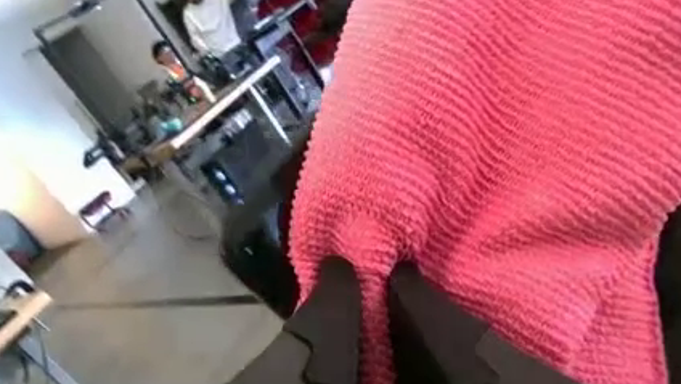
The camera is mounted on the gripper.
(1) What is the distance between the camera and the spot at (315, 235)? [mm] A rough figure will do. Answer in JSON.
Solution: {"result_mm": 104}
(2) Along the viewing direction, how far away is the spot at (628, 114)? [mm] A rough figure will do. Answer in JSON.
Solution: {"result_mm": 98}
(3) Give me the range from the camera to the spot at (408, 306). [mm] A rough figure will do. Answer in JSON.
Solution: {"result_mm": 82}
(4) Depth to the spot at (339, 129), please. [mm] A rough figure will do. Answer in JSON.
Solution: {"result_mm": 106}
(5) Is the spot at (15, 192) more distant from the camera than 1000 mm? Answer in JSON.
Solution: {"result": true}
